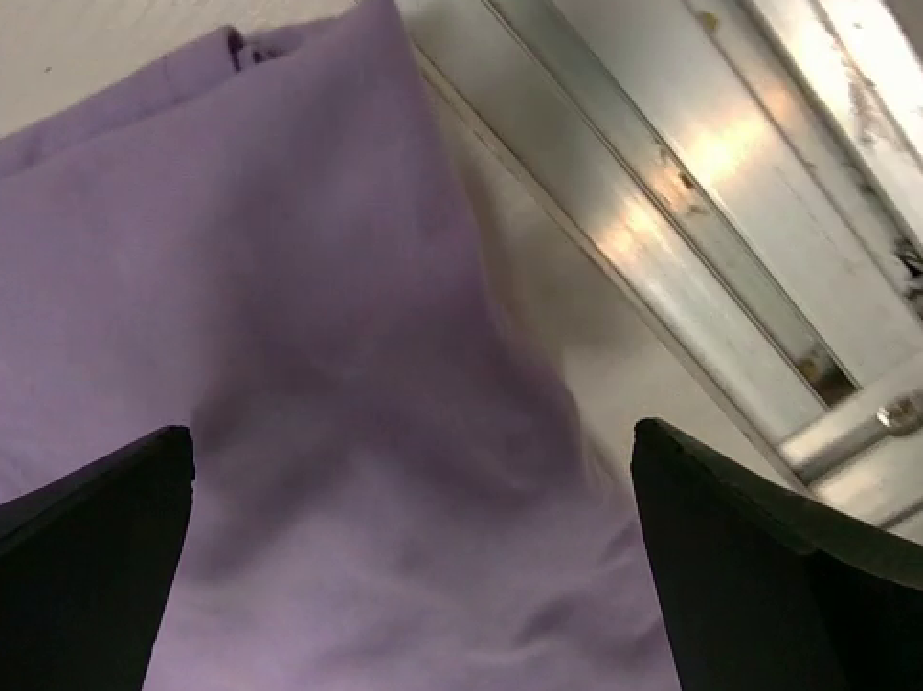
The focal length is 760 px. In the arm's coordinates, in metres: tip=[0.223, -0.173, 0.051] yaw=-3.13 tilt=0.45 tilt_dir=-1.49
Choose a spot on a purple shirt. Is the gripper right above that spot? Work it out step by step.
Purple shirt: at (301, 452)
Going straight down, the gripper lands at: (416, 405)
Error right in the image ≈ -0.025 m
Error up in the image ≈ -0.011 m
Image right, in the arm's axes = (cos(yaw), sin(yaw)) = (cos(-3.13), sin(-3.13)) = (-1.000, -0.012)
Image up, in the arm's axes = (-sin(yaw), cos(yaw)) = (0.012, -1.000)
Move = error right × image right + error up × image up = -0.025 × (-1.000, -0.012) + (-0.011) × (0.012, -1.000) = (0.025, 0.011) m
Target = tip + move = (0.223, -0.173) + (0.025, 0.011) = (0.248, -0.162) m
Length of the move = √(0.025² + 0.011²) = 0.027 m
Lined up (within 0.02 m)? 0.027 ≥ 0.02, so no
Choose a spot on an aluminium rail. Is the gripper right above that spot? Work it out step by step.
Aluminium rail: at (684, 184)
Going straight down, the gripper lands at: (416, 405)
Error right in the image ≈ 0.060 m
Error up in the image ≈ 0.039 m
Image right, in the arm's axes = (cos(yaw), sin(yaw)) = (cos(-3.13), sin(-3.13)) = (-1.000, -0.012)
Image up, in the arm's axes = (-sin(yaw), cos(yaw)) = (0.012, -1.000)
Move = error right × image right + error up × image up = 0.060 × (-1.000, -0.012) + 0.039 × (0.012, -1.000) = (-0.060, -0.040) m
Target = tip + move = (0.223, -0.173) + (-0.060, -0.040) = (0.163, -0.213) m
Length of the move = √((-0.060)² + (-0.040)²) = 0.072 m
Lined up (within 0.02 m)? 0.072 ≥ 0.02, so no
